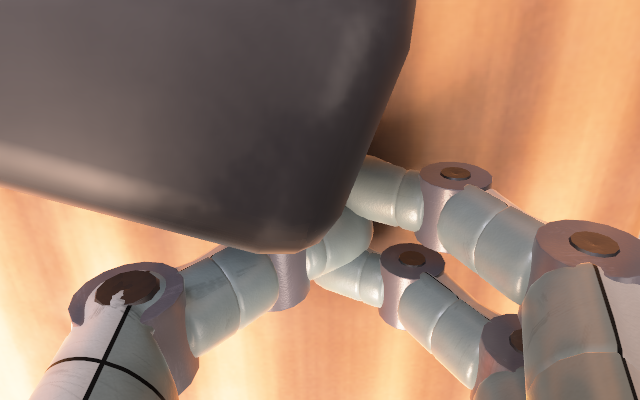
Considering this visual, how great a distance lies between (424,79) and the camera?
0.11 m

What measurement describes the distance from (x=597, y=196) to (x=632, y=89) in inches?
1.20

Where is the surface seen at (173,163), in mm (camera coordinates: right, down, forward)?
(-20, -5, 63)

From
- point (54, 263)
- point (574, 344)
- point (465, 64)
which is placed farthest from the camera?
point (54, 263)

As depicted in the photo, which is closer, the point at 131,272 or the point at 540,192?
the point at 131,272

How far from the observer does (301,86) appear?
0.196 feet

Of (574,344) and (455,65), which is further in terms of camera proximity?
(455,65)

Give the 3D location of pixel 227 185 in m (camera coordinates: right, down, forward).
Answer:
(-0.013, -0.002, 0.065)

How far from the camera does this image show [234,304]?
0.09 metres

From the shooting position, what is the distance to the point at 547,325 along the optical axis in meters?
0.06

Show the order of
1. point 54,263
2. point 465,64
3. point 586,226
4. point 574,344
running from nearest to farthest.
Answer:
point 574,344 < point 586,226 < point 465,64 < point 54,263

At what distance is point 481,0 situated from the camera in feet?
0.34

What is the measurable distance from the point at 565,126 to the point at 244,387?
132 millimetres

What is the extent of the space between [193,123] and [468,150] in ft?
0.27

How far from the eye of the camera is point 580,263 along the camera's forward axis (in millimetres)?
69

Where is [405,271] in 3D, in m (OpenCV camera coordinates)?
(0.020, 0.017, 0.108)

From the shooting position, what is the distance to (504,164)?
12.3 centimetres

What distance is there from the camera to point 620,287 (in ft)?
0.22

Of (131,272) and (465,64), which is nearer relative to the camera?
(131,272)

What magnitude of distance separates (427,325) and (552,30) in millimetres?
75

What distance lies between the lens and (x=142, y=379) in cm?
6.7

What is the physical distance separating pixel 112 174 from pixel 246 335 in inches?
3.91
